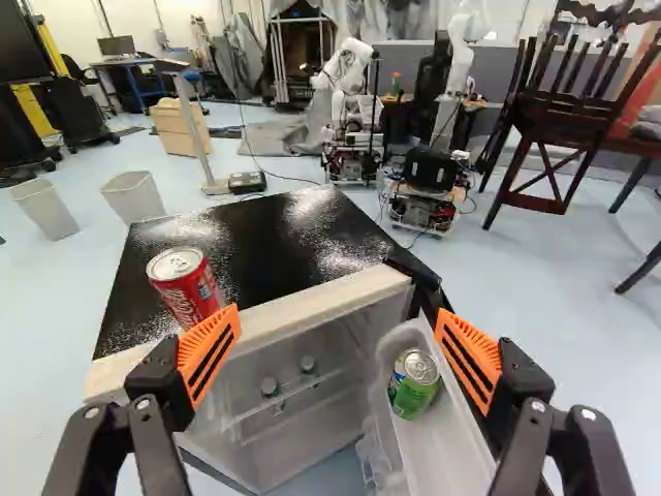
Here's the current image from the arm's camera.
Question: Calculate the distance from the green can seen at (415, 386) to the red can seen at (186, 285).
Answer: About 0.31 meters apart.

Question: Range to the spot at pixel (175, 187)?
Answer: The camera is 2.50 meters from the spot at pixel (175, 187).

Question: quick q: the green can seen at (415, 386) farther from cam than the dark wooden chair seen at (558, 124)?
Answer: no

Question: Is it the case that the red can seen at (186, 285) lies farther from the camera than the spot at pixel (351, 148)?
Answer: no

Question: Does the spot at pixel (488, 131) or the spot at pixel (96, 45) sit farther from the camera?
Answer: The spot at pixel (96, 45) sits farther back.

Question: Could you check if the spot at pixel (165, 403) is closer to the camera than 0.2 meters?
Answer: yes

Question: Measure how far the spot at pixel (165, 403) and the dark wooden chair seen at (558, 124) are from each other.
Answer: I get 2.08 meters.

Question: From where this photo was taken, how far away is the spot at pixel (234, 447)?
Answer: It's about 0.62 meters away.

